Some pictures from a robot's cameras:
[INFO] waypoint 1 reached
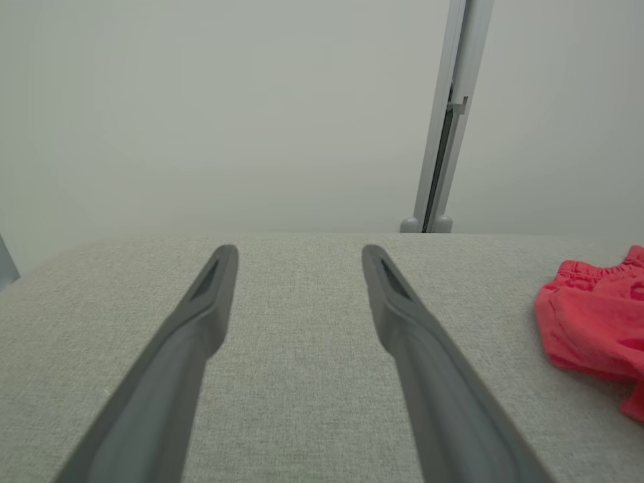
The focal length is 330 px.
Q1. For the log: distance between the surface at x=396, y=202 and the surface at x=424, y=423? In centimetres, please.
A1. 74.1

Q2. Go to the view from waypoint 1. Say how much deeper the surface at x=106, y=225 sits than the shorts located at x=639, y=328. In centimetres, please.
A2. 57.4

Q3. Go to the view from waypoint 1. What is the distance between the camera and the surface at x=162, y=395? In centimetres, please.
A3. 6.0

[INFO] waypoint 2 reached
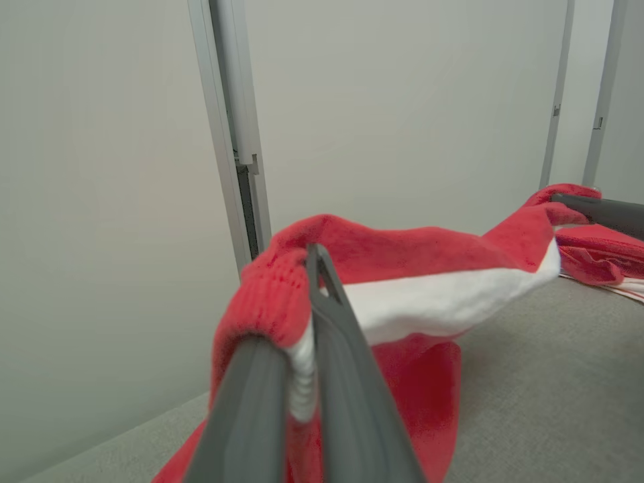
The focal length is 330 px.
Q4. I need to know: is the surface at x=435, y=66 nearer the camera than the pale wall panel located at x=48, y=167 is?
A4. No.

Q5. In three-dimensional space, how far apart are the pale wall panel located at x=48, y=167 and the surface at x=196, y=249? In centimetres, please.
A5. 22.7

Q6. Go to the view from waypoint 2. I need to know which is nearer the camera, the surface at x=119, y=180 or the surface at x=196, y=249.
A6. surface at x=119, y=180

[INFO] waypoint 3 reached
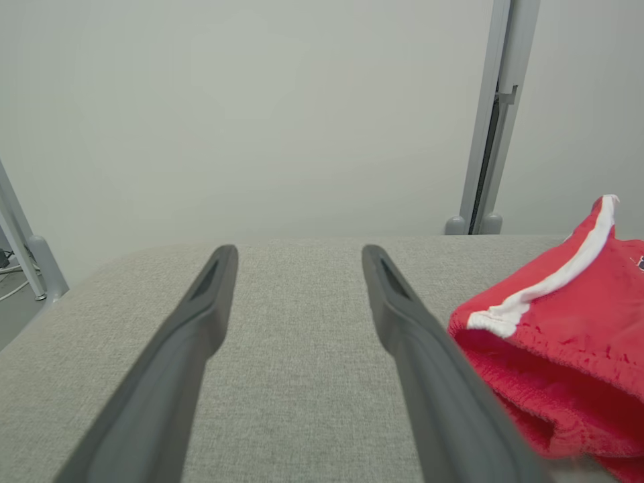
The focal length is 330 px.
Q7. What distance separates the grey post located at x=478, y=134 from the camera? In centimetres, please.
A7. 67.1

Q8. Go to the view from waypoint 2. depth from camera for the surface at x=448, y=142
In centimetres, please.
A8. 80.8

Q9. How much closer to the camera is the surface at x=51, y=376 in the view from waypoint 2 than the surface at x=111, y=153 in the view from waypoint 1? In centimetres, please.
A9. 24.0

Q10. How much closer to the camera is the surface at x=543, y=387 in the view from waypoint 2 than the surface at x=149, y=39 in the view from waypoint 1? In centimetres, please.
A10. 37.6

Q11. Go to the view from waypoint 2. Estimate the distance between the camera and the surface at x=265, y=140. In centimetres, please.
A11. 56.6

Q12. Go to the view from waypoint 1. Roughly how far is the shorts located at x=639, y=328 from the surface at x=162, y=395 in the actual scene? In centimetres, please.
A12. 27.7

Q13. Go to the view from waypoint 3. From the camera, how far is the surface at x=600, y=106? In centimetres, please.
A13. 64.0

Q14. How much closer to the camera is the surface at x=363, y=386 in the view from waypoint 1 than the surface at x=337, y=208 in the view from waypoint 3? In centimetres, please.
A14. 52.8

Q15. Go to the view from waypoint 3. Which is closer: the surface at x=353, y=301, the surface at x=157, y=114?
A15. surface at x=353, y=301

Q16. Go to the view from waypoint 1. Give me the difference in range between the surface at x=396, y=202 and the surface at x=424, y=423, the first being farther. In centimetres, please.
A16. 71.4

